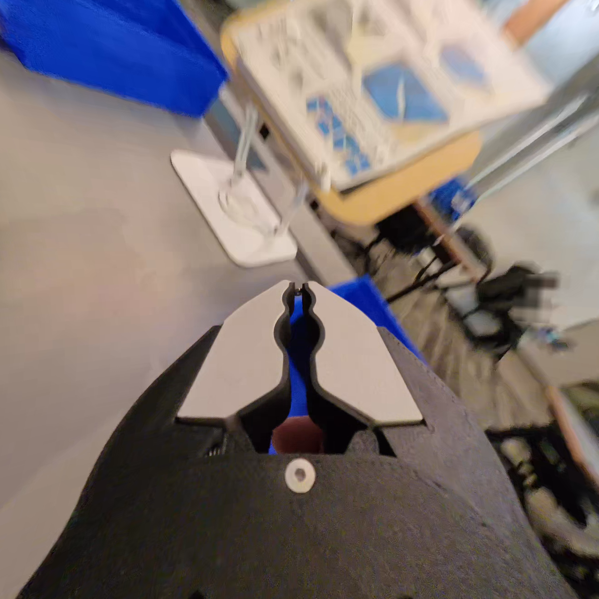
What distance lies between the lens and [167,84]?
0.414 meters

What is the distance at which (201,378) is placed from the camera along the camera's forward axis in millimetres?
75

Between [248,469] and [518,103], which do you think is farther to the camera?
[518,103]

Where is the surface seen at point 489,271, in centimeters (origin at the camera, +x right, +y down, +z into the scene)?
(122.6, -18.0, 161.7)

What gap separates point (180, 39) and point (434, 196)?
215.9cm

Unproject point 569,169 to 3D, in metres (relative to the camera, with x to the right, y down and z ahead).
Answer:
(3.312, -1.594, 3.083)

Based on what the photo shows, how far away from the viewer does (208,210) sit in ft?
1.279

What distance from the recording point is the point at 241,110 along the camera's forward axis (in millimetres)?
674

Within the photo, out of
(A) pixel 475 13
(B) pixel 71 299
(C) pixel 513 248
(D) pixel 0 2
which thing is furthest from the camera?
(C) pixel 513 248

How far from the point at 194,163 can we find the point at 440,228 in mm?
1394

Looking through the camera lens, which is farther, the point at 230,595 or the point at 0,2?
the point at 0,2

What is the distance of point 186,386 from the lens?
72 millimetres

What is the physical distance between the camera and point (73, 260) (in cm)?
23.9

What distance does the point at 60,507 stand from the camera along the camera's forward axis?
0.164m

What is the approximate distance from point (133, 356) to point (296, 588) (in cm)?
24.8

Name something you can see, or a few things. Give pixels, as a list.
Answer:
- nut (298, 291)

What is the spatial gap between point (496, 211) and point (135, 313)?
4.624 metres

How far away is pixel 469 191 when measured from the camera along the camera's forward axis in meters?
2.087
